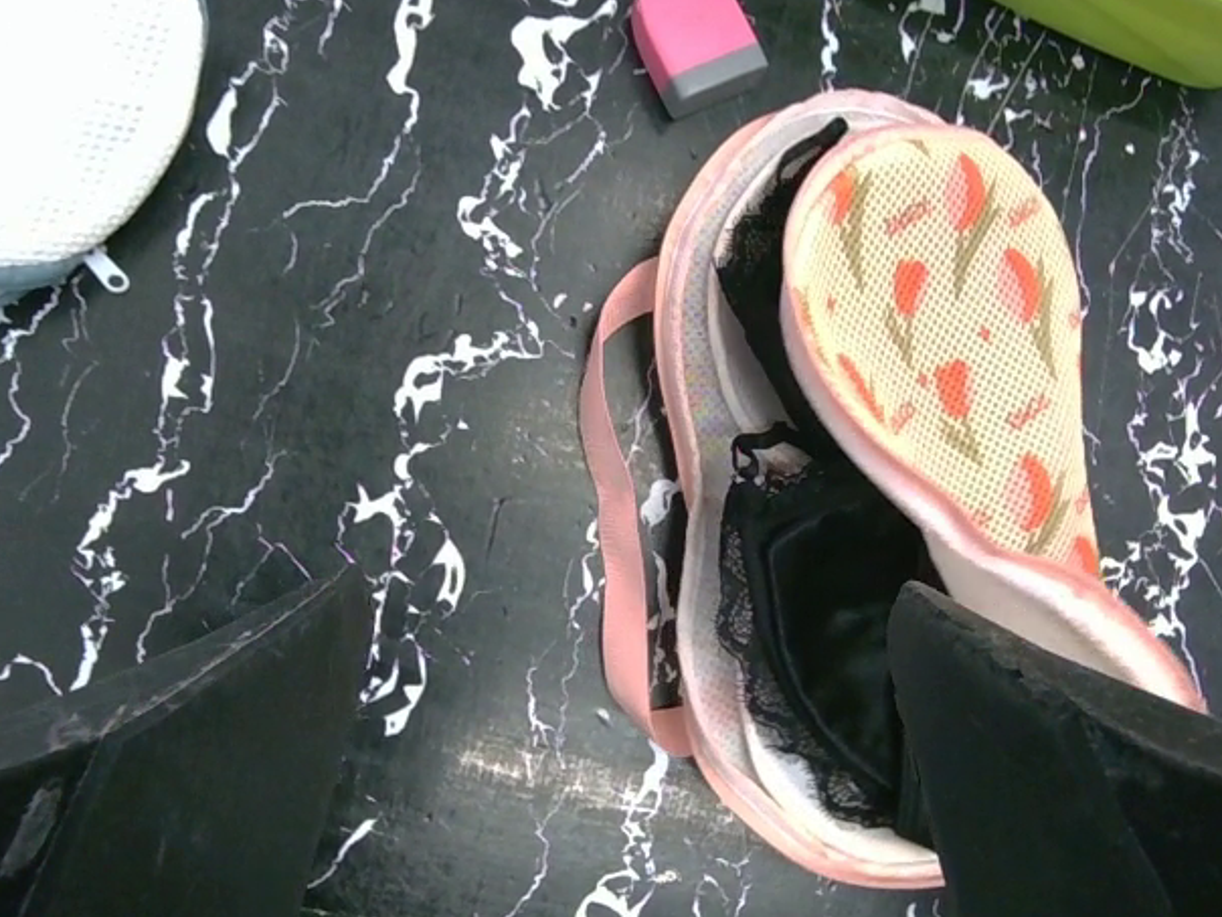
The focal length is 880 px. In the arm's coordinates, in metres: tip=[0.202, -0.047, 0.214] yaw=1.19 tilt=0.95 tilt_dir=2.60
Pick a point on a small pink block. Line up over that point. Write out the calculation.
Small pink block: at (699, 45)
Where the gripper would land: (527, 562)
Offset right in the image ≈ 0.066 m
Offset up in the image ≈ 0.209 m
Image right, in the arm's axes = (cos(yaw), sin(yaw)) = (cos(1.19), sin(1.19)) = (0.372, 0.928)
Image up, in the arm's axes = (-sin(yaw), cos(yaw)) = (-0.928, 0.372)
Move = offset right × image right + offset up × image up = 0.066 × (0.372, 0.928) + 0.209 × (-0.928, 0.372) = (-0.169, 0.139) m
New position = tip + move = (0.202, -0.047) + (-0.169, 0.139) = (0.033, 0.092) m
Distance to move = √((-0.169)² + 0.139²) = 0.219 m
Lined up before the move (within 0.02 m)? 0.219 ≥ 0.02, so no
